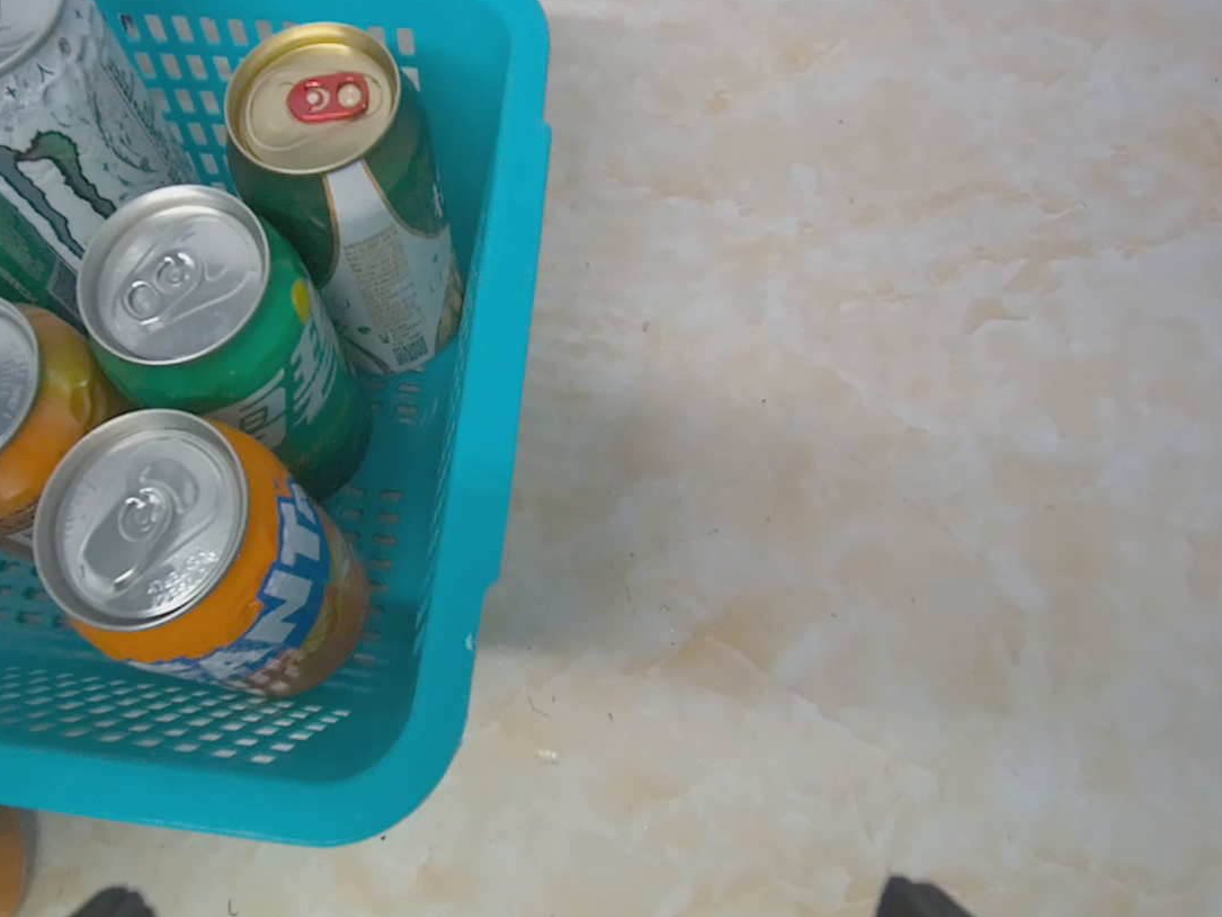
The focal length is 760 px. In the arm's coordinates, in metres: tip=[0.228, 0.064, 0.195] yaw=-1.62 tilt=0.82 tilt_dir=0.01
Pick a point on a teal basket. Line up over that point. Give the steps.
Teal basket: pixel (108, 778)
Spot straight below the gripper: (553, 809)
Gap right in the picture ≈ -0.105 m
Gap up in the picture ≈ 0.010 m
Picture right, in the arm's axes = (cos(yaw), sin(yaw)) = (cos(-1.62), sin(-1.62)) = (-0.049, -0.999)
Picture up, in the arm's axes = (-sin(yaw), cos(yaw)) = (0.999, -0.049)
Move = gap right × picture right + gap up × picture up = -0.105 × (-0.049, -0.999) + 0.010 × (0.999, -0.049) = (0.015, 0.104) m
Goal = tip + move = (0.228, 0.064) + (0.015, 0.104) = (0.243, 0.168) m
Length of the move = √(0.015² + 0.104²) = 0.105 m
Lined up before the move (within 0.02 m)? 0.105 ≥ 0.02, so no
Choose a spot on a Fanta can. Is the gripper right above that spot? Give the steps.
Fanta can: pixel (203, 567)
Spot straight below the gripper: (553, 809)
Gap right in the picture ≈ -0.083 m
Gap up in the picture ≈ 0.055 m
Picture right, in the arm's axes = (cos(yaw), sin(yaw)) = (cos(-1.62), sin(-1.62)) = (-0.049, -0.999)
Picture up, in the arm's axes = (-sin(yaw), cos(yaw)) = (0.999, -0.049)
Move = gap right × picture right + gap up × picture up = -0.083 × (-0.049, -0.999) + 0.055 × (0.999, -0.049) = (0.059, 0.080) m
Goal = tip + move = (0.228, 0.064) + (0.059, 0.080) = (0.287, 0.144) m
Length of the move = √(0.059² + 0.080²) = 0.099 m
Lined up (within 0.02 m)? 0.099 ≥ 0.02, so no
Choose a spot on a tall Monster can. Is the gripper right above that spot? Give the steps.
Tall Monster can: pixel (2, 63)
Spot straight below the gripper: (553, 809)
Gap right in the picture ≈ -0.137 m
Gap up in the picture ≈ 0.169 m
Picture right, in the arm's axes = (cos(yaw), sin(yaw)) = (cos(-1.62), sin(-1.62)) = (-0.049, -0.999)
Picture up, in the arm's axes = (-sin(yaw), cos(yaw)) = (0.999, -0.049)
Move = gap right × picture right + gap up × picture up = -0.137 × (-0.049, -0.999) + 0.169 × (0.999, -0.049) = (0.176, 0.129) m
Goal = tip + move = (0.228, 0.064) + (0.176, 0.129) = (0.404, 0.193) m
Length of the move = √(0.176² + 0.129²) = 0.218 m
Lined up (within 0.02 m)? 0.218 ≥ 0.02, so no
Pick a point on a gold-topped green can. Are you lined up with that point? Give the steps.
Gold-topped green can: pixel (342, 193)
Spot straight below the gripper: (553, 809)
Gap right in the picture ≈ -0.060 m
Gap up in the picture ≈ 0.161 m
Picture right, in the arm's axes = (cos(yaw), sin(yaw)) = (cos(-1.62), sin(-1.62)) = (-0.049, -0.999)
Picture up, in the arm's axes = (-sin(yaw), cos(yaw)) = (0.999, -0.049)
Move = gap right × picture right + gap up × picture up = -0.060 × (-0.049, -0.999) + 0.161 × (0.999, -0.049) = (0.164, 0.052) m
Goal = tip + move = (0.228, 0.064) + (0.164, 0.052) = (0.392, 0.116) m
Length of the move = √(0.164² + 0.052²) = 0.172 m
Lined up (within 0.02 m)? 0.172 ≥ 0.02, so no
